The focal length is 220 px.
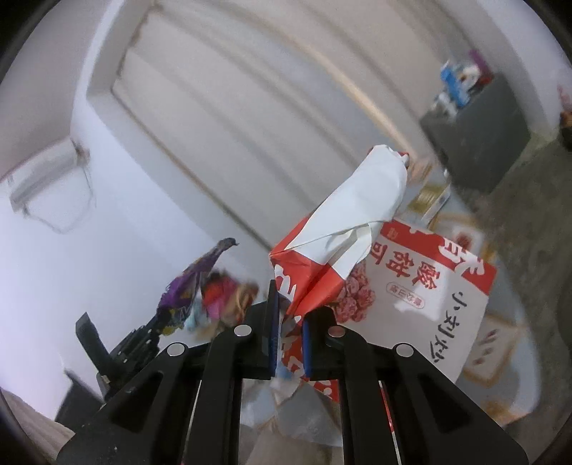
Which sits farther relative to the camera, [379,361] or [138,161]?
[138,161]

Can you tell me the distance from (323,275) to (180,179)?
1798 millimetres

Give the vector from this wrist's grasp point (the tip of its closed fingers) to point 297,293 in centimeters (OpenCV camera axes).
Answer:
(0.2, -1.3, -3.4)

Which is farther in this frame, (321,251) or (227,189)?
(227,189)

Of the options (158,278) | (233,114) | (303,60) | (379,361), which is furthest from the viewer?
(158,278)

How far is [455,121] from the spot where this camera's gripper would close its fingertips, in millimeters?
965

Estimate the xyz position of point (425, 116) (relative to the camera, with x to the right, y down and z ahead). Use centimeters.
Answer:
(70.1, -63.7, 86.6)

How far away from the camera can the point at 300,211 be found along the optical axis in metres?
1.525

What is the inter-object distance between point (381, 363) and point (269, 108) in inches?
55.46

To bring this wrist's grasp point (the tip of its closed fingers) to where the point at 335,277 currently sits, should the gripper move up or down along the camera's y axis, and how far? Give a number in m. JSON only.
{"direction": "up", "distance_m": 0.021}

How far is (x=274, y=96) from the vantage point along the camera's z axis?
3.679 ft

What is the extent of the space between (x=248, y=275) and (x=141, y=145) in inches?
56.29

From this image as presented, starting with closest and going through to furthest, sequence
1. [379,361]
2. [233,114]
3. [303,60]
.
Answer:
1. [379,361]
2. [303,60]
3. [233,114]

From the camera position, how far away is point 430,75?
2.532 ft

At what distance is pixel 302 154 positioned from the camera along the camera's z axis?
130.3 cm

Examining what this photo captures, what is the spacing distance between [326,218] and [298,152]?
131.9 cm

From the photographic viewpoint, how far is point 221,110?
125.6 cm

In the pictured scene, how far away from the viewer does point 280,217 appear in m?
1.591

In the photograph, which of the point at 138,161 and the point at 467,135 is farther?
the point at 138,161

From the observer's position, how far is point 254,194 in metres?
1.549

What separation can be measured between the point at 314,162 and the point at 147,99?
1517 mm

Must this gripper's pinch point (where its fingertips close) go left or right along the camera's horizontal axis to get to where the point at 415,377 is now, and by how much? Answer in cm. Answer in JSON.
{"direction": "right", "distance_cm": 3.7}

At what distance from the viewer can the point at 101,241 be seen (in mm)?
1263

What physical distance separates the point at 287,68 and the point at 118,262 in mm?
1784

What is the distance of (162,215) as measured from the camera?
4.806 ft

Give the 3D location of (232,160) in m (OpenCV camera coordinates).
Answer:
(-0.410, -0.552, 1.441)

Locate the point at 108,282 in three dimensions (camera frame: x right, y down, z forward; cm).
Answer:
(-141.6, 33.4, 126.7)
